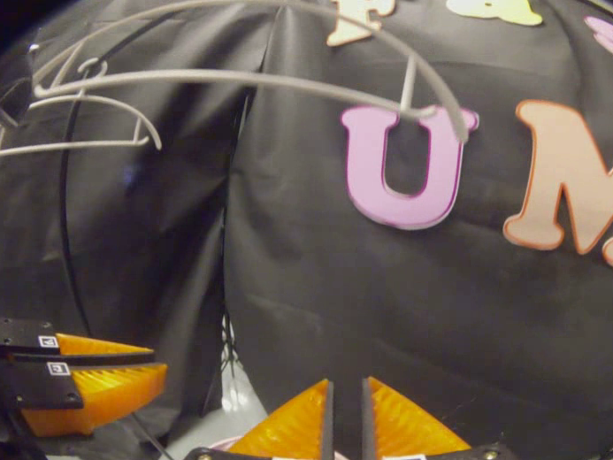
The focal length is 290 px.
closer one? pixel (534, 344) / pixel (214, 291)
pixel (534, 344)
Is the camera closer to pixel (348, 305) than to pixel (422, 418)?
No
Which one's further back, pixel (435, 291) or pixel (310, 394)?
pixel (435, 291)
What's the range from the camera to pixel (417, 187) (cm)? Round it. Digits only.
51
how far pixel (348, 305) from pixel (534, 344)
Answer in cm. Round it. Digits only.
41
